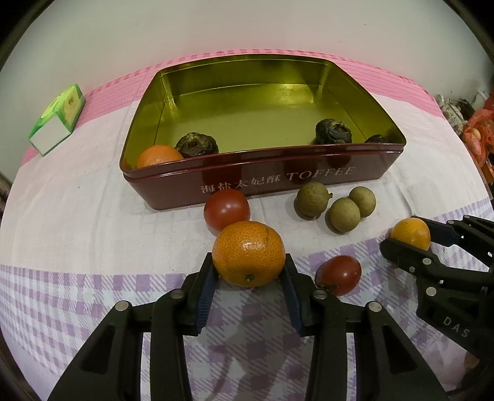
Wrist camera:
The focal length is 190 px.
Judging by the image, how wide do you think the large orange @ (247, 250) is? -> 4.0 cm
Which is at a greater distance from the camera, the large orange @ (247, 250) or the red tomato @ (227, 208)? -> the red tomato
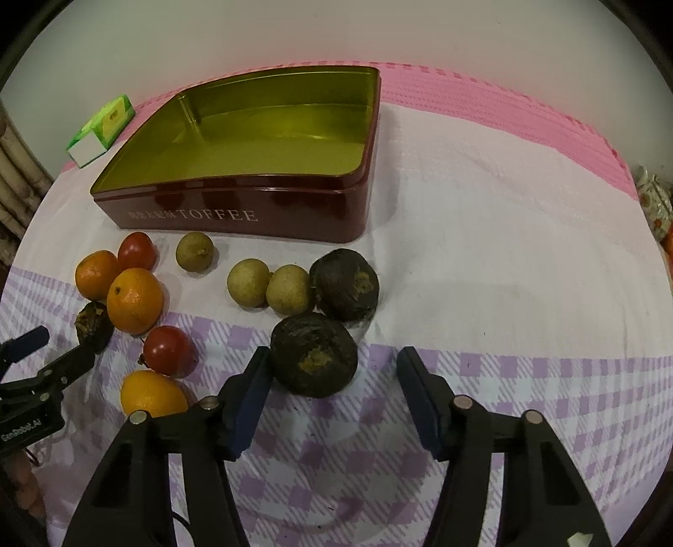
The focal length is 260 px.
Judging by the image, how wide do you think the dark round fruit @ (314, 352) is? -> 3.9 cm
Which is at a greater distance from the camera, the dark round fruit @ (314, 352) or the red tomato @ (136, 249)? -> the red tomato
